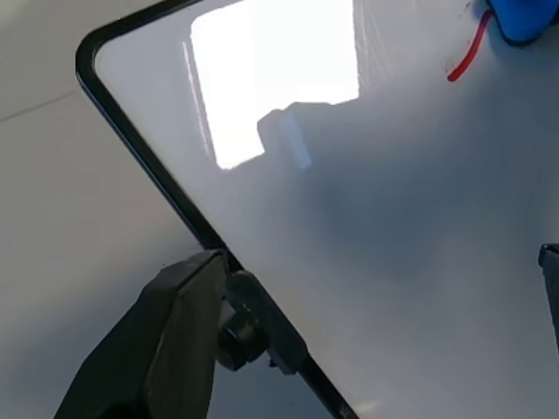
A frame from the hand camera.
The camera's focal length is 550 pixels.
Calculate the distance from pixel (531, 78) to pixel (457, 281). (in cm)
Answer:
10.8 cm
Assess if pixel (190, 324) is at a larger distance from the camera than pixel (535, 178).
Answer:
no
Range to pixel (531, 78) (cm)?
Answer:
24.9 cm
Could you work out the distance between pixel (412, 24) and pixel (535, 178) (cm)?
Answer:
8.7 cm
From the camera, how far is pixel (173, 379) (cm)?
Answer:
8.6 cm
I need the actual distance from pixel (190, 324) to pixel (173, 379), not the on-screen one. (in cm)
Answer:
1.4 cm
How far does the camera sit from pixel (412, 24) (cm)?
Answer:
24.1 cm
